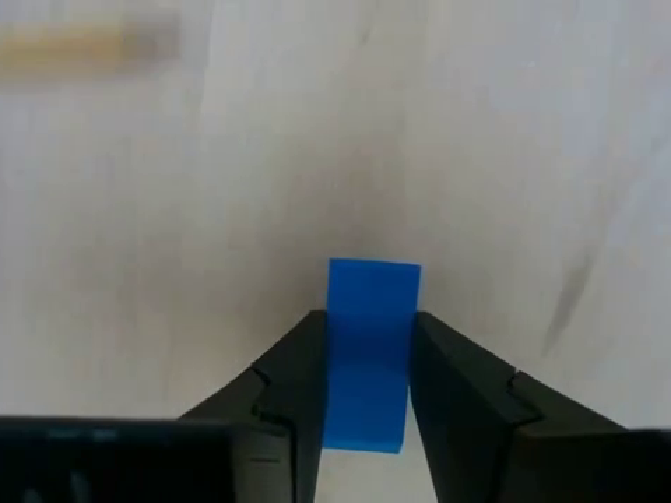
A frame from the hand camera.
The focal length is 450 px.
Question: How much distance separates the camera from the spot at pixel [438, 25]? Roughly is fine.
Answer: Looks like 11cm.

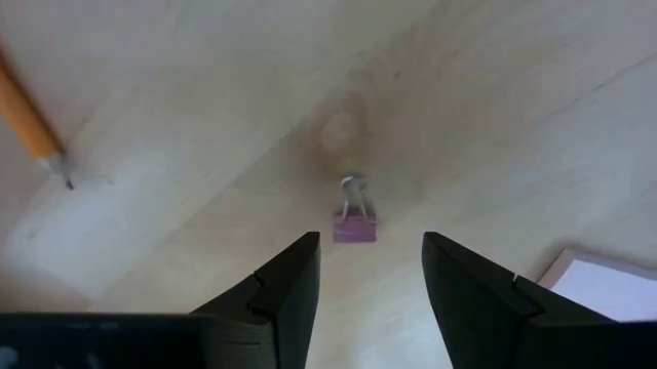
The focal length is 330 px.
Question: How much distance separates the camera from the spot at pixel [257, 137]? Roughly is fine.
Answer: Looks like 10cm.

